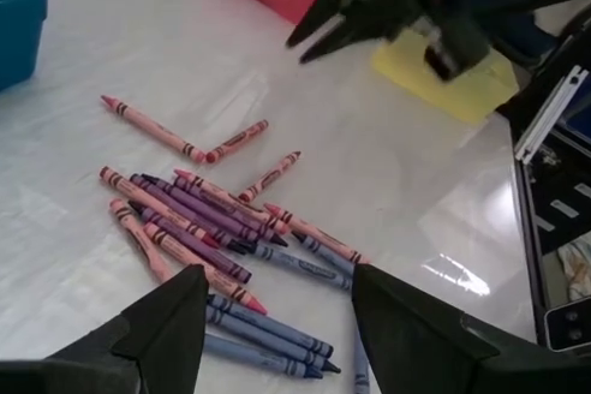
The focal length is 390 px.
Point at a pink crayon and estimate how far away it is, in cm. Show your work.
Pixel: (135, 117)
Opposite edges: (101, 96), (203, 160)
Size in pixels = sqrt((203 - 101)**2 + (160 - 96)**2) = 120 px
Physical size ~ 9.5 cm
Distance = focal length * physical size / size in pixels = 390 * 9.5 / 120 = 30.9 cm
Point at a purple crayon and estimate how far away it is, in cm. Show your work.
Pixel: (225, 266)
Opposite edges: (128, 202), (248, 279)
Size in pixels = sqrt((248 - 128)**2 + (279 - 202)**2) = 143 px
Physical size ~ 9.5 cm
Distance = focal length * physical size / size in pixels = 390 * 9.5 / 143 = 25.9 cm
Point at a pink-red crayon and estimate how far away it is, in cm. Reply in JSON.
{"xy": [246, 196], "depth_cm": 29.2}
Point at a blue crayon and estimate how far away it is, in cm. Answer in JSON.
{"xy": [220, 303], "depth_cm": 22.4}
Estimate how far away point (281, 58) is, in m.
0.48
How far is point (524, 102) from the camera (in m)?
0.60
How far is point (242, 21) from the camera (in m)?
0.50
